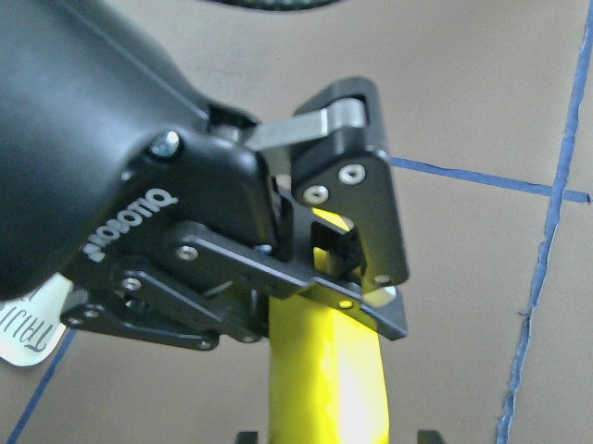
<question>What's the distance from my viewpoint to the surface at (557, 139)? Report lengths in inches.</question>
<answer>That's 15.0 inches.</answer>
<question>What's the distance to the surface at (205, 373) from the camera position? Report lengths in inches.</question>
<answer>15.0 inches.</answer>
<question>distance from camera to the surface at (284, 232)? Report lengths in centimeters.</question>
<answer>Depth: 12.8 centimeters.</answer>
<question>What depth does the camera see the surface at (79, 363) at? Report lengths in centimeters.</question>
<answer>The camera is 42.1 centimeters from the surface at (79, 363).</answer>
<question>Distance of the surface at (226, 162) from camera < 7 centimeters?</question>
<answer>no</answer>
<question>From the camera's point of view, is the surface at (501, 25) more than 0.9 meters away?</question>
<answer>no</answer>
